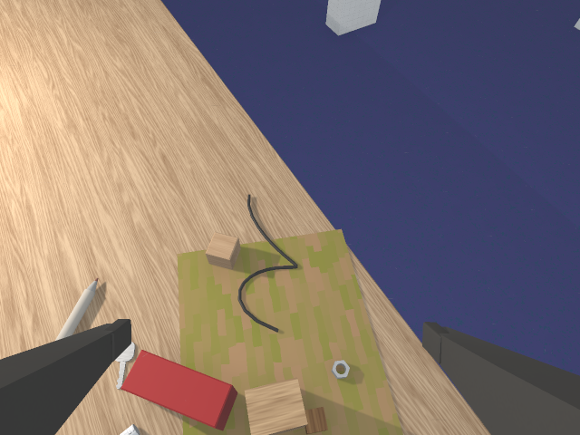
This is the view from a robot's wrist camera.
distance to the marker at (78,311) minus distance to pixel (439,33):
-74.8 inches
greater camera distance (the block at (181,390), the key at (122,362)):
the key
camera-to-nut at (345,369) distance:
18.1 inches
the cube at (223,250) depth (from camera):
20.1 inches
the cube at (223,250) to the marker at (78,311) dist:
7.9 inches
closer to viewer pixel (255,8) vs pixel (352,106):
pixel (352,106)
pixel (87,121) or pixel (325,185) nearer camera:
pixel (87,121)
